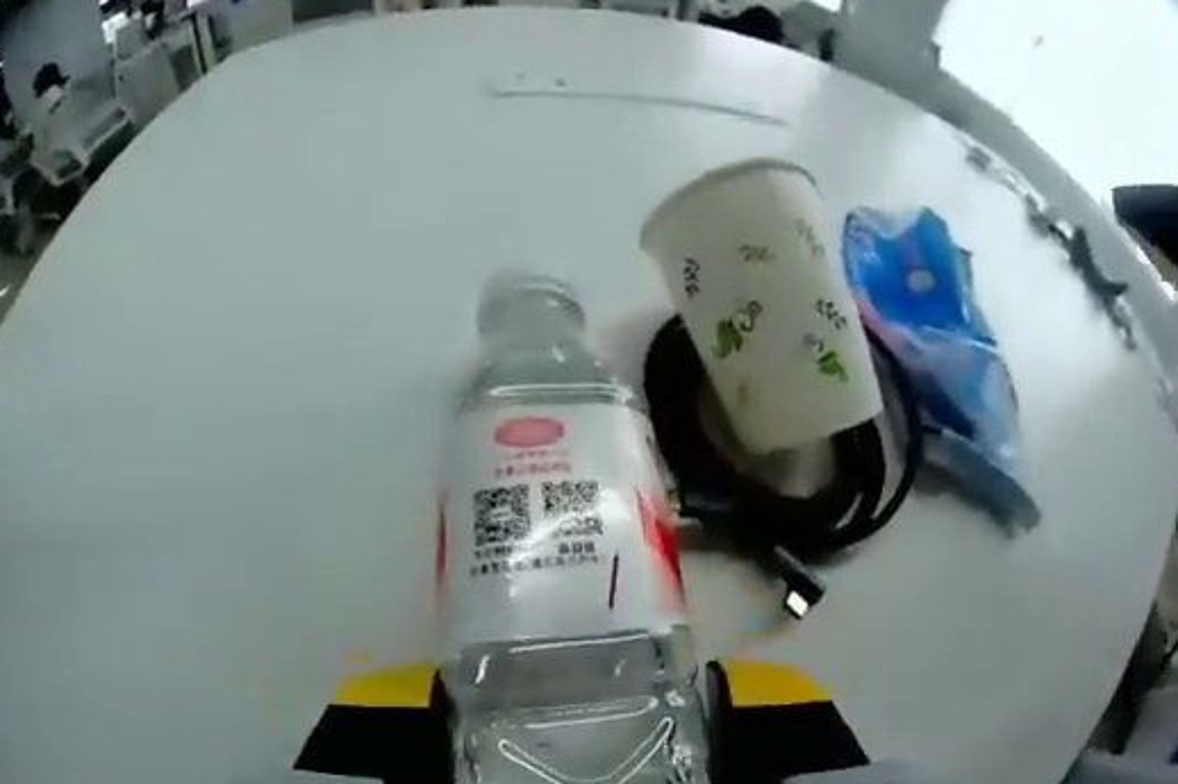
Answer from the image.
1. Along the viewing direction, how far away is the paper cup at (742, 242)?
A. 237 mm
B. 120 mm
B. 120 mm
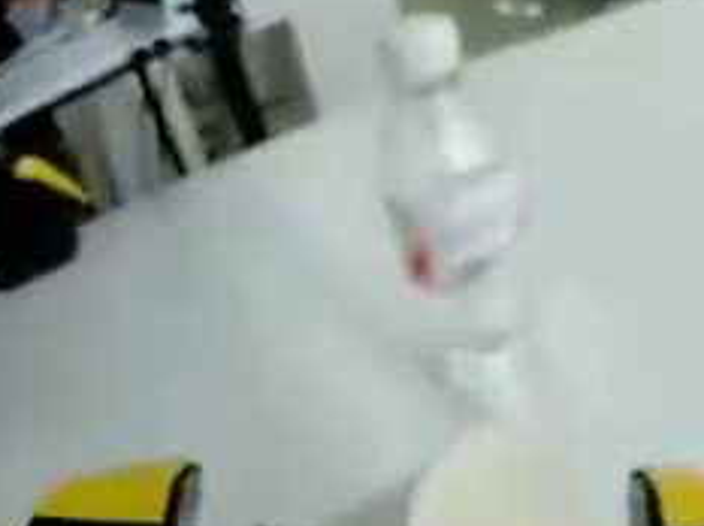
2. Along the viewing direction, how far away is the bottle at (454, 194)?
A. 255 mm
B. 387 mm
A. 255 mm
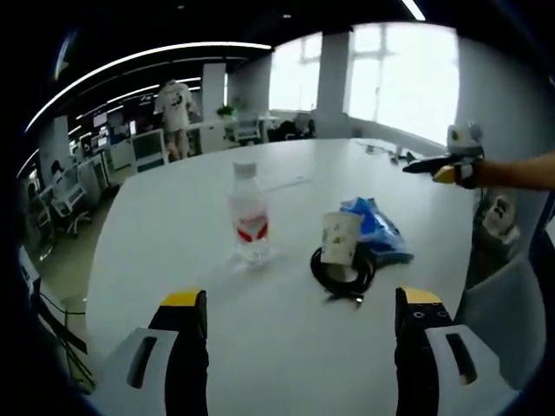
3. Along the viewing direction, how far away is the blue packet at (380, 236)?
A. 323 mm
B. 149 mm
A. 323 mm
